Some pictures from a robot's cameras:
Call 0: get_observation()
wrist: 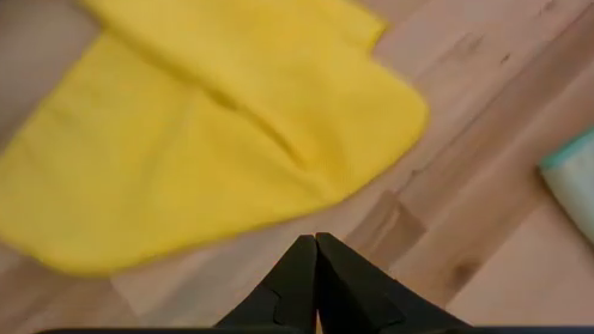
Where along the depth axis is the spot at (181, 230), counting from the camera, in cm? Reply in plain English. The spot at (181, 230) sits about 25.4 centimetres away.
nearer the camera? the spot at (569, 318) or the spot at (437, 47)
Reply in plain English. The spot at (569, 318) is the nearer one.
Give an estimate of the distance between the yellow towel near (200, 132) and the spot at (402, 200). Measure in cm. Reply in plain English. Around 15.3 centimetres, point to point.
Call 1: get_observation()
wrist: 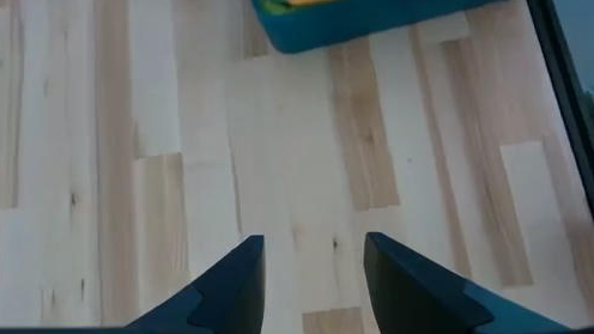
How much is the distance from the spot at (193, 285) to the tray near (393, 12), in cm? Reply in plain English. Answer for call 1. Looks like 32.0 centimetres.
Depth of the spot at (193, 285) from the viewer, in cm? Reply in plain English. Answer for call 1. 7.2 centimetres from the camera.
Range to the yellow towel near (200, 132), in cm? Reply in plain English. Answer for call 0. It's about 27.2 centimetres away.
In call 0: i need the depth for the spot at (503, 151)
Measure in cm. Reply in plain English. It's about 30.6 centimetres away.
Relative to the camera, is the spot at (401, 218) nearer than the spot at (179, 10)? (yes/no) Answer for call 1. Yes.
